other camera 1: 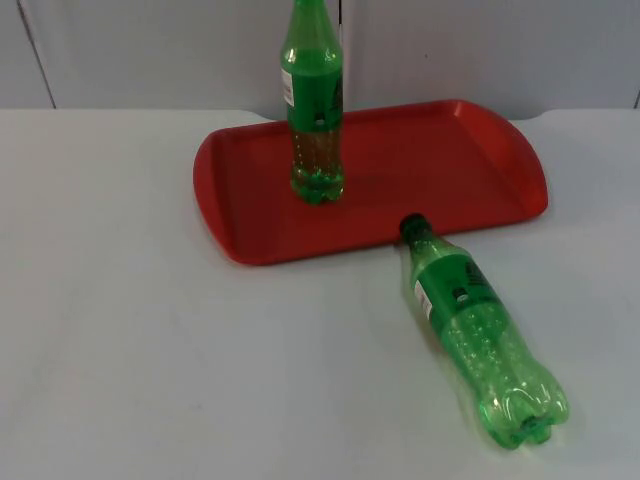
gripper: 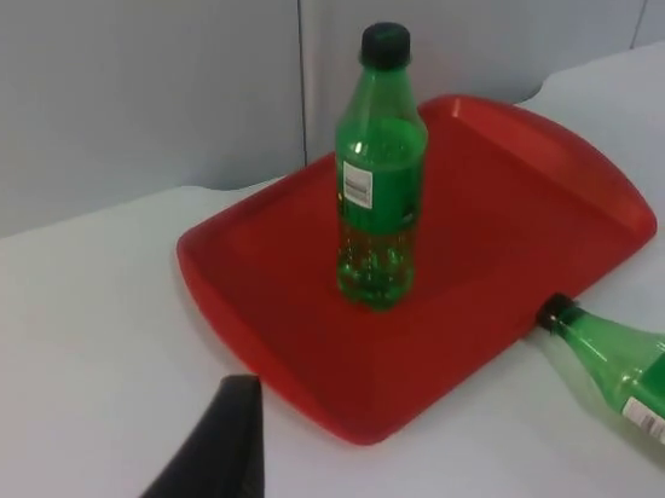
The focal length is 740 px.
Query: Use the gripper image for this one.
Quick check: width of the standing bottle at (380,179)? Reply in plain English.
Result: About 2.3 inches.
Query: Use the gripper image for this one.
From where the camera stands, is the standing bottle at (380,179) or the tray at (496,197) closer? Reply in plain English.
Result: The standing bottle is in front.
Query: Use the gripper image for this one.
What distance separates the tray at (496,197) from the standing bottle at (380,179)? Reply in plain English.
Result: I get 9.3 inches.
